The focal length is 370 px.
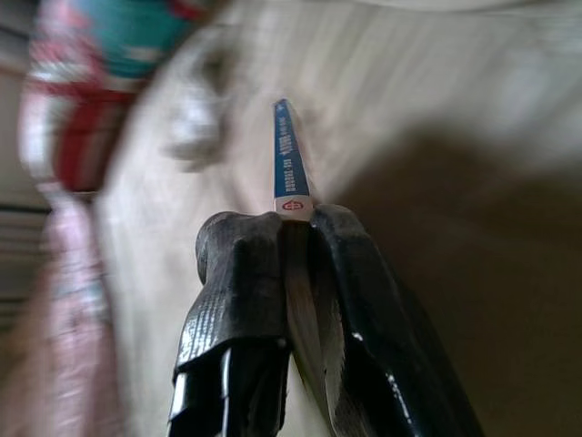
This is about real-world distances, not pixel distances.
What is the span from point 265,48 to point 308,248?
0.377 m

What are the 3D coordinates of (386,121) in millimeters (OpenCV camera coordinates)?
(68, -64, 248)

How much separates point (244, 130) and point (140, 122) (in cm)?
47.4

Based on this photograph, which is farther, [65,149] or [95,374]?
[65,149]

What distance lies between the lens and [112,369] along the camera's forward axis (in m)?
0.636

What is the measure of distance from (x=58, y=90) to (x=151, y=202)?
16.10 inches

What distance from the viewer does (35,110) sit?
34.00 inches

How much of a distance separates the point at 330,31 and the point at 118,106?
70.1cm

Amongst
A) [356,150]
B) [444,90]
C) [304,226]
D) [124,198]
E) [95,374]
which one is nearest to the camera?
[304,226]

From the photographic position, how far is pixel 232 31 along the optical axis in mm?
479

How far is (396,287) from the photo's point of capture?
0.205 ft

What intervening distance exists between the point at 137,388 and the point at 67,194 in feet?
2.187

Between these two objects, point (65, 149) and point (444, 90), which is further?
point (65, 149)

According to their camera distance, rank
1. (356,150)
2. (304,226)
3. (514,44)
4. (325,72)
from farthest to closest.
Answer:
1. (325,72)
2. (356,150)
3. (514,44)
4. (304,226)

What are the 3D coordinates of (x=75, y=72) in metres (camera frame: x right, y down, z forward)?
(-0.445, -0.300, 0.756)

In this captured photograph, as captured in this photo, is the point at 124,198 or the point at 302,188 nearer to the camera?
the point at 302,188

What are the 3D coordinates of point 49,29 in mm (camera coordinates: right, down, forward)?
(-455, -356, 692)

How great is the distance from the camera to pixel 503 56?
186mm

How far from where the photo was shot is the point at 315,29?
0.340 m

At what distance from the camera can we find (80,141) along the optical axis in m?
0.901

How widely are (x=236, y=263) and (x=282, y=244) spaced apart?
0.039 ft

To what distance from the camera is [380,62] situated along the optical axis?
264 millimetres

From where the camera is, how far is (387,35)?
0.856 feet
